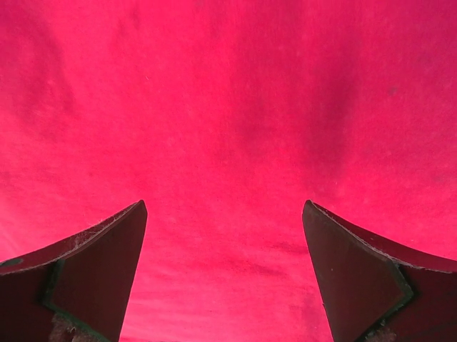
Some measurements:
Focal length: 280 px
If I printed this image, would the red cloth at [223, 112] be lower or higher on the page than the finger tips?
Higher.

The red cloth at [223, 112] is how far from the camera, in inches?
7.4 inches.

